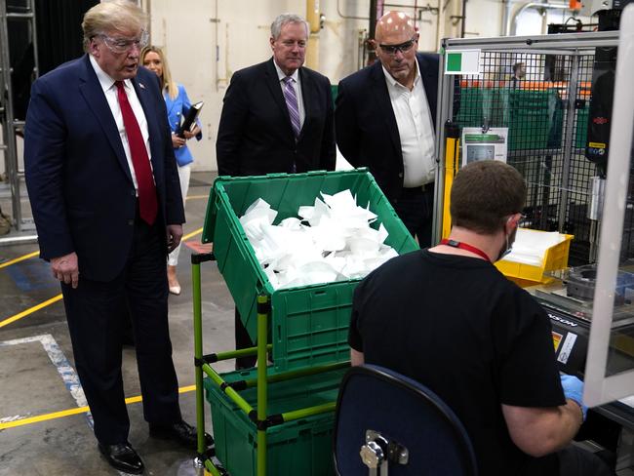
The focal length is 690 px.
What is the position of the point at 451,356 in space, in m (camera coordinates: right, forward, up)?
(0.27, 1.39, -0.24)

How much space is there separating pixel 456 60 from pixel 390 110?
0.62 metres

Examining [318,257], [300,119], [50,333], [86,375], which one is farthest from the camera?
[50,333]

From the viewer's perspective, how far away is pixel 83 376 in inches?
102

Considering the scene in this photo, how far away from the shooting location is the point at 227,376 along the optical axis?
2422 millimetres

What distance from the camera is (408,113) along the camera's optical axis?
3033 mm

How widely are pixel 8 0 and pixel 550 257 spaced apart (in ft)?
17.8

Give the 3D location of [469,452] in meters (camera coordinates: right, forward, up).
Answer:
(0.29, 1.32, -0.41)

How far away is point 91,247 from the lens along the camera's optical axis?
2434 mm

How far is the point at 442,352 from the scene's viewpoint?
140 centimetres

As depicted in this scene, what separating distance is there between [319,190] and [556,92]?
3.40 feet

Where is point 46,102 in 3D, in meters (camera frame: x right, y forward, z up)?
(-0.90, 2.30, 0.45)

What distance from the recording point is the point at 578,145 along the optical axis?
2664 mm

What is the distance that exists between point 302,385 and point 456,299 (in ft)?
3.81

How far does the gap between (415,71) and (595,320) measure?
195cm

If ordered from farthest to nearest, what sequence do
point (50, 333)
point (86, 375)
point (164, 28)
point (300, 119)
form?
point (164, 28)
point (50, 333)
point (300, 119)
point (86, 375)

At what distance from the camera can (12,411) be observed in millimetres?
3096

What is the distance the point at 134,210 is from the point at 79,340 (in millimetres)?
539

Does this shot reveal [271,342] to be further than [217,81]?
No

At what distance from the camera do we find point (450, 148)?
258cm

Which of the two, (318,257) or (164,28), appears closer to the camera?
(318,257)

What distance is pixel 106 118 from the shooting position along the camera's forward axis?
236cm
